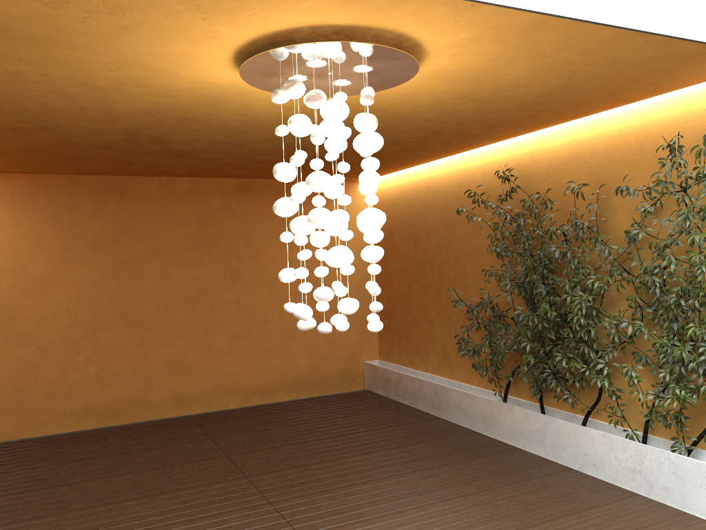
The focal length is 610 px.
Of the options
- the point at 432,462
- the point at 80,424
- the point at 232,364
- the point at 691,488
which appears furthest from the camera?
the point at 232,364

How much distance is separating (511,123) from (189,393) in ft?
16.7

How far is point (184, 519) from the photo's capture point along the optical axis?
4.52 meters

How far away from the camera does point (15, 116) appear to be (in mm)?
4396

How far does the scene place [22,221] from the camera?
6.94 metres

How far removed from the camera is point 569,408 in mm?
5598

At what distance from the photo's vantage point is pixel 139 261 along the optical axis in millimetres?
7487

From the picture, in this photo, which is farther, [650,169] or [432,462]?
[432,462]

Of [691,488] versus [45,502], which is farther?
[45,502]

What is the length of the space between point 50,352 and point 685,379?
6445 mm

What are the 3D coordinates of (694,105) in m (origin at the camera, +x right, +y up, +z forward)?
(2.46, 1.15, 4.40)

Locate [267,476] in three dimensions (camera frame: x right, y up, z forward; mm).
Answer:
(-746, -1851, 5355)

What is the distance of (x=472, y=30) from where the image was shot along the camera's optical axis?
3045mm

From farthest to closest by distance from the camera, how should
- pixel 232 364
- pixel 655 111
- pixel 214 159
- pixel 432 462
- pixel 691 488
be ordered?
pixel 232 364, pixel 214 159, pixel 432 462, pixel 655 111, pixel 691 488

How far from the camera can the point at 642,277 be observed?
4.84 meters

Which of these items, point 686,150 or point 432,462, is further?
point 432,462

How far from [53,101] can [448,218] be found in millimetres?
4463

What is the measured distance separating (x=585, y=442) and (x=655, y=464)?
66 cm

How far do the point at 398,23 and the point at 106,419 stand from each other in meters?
6.19

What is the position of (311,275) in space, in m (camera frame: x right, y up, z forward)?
(-0.57, -0.15, 8.47)

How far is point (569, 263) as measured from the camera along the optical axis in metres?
5.21

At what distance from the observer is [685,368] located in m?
4.23

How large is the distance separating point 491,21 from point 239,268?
5.65 m
